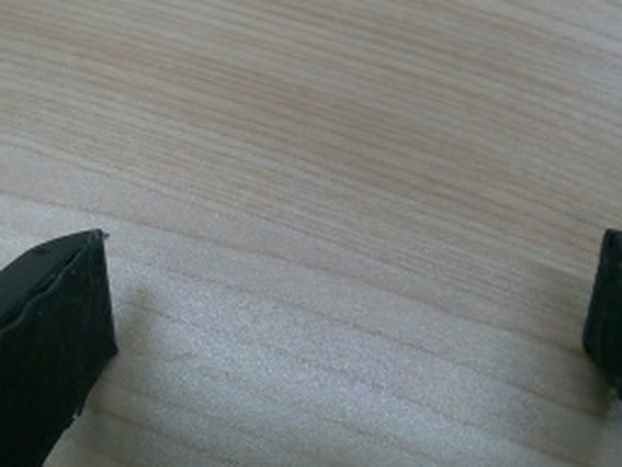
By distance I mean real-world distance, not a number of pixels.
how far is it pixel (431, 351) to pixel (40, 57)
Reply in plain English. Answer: Straight line: 11.1 cm.
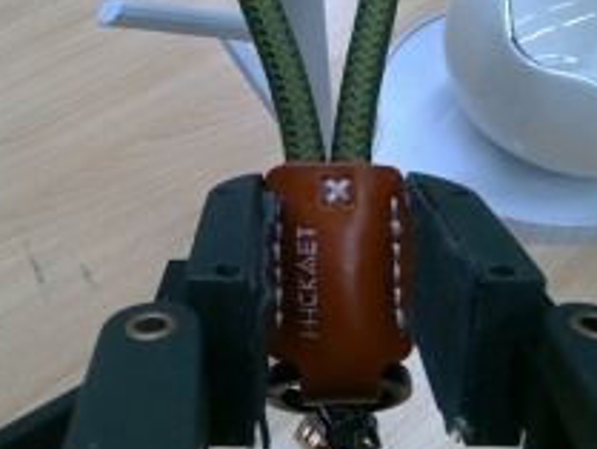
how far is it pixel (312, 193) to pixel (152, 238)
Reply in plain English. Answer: Straight line: 21.9 cm.
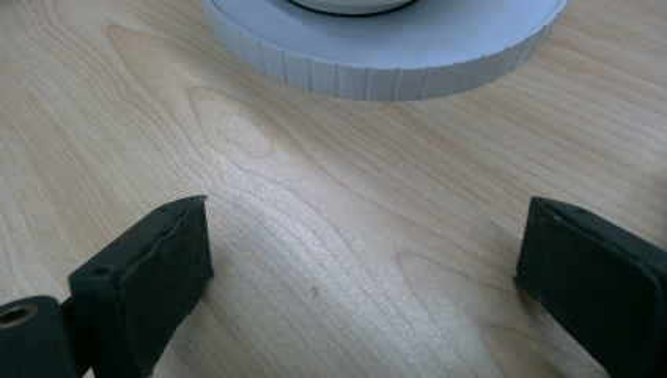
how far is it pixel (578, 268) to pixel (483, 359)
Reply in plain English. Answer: Straight line: 3.5 cm.
